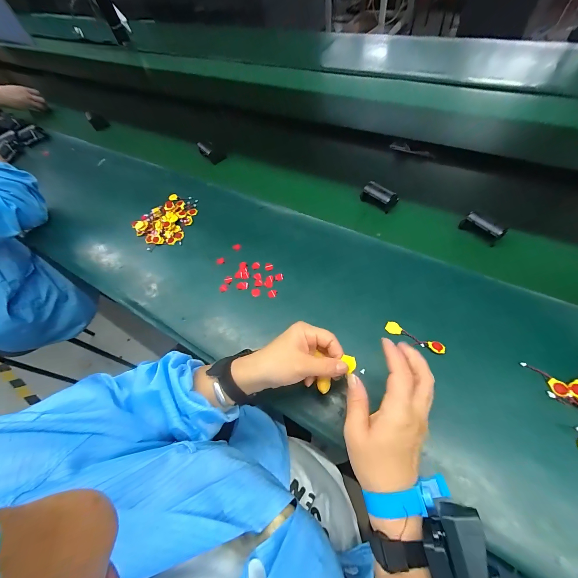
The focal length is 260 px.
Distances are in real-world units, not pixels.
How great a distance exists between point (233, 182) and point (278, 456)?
672mm

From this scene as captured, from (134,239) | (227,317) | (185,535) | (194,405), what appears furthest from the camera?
(134,239)

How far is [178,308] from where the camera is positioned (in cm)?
51.1

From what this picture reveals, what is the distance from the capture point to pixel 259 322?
19.45 inches

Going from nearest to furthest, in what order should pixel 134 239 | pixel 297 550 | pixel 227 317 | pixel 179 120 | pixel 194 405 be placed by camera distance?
pixel 297 550 → pixel 194 405 → pixel 227 317 → pixel 134 239 → pixel 179 120

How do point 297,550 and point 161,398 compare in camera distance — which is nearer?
point 297,550

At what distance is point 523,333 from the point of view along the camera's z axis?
0.38 m

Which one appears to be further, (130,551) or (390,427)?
(390,427)

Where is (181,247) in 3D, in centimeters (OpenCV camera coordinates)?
(-24.5, -9.4, 60.0)

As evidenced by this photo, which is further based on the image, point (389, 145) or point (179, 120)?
point (179, 120)

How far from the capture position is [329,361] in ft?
1.04

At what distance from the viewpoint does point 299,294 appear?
48.7 cm

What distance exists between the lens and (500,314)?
1.293 feet

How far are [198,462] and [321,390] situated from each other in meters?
0.15

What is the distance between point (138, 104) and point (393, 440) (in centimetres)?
148.8

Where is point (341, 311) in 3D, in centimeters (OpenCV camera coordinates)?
(9.3, 3.9, 46.0)

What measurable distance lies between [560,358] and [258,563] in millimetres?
448

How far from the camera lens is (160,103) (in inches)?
43.24

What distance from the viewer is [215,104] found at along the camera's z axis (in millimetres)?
989

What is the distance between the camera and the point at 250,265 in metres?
0.53

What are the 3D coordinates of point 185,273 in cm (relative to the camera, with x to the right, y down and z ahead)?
(-21.8, -3.2, 55.5)

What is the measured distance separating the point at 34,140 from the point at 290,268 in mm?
1184

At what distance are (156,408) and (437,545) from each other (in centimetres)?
30.0
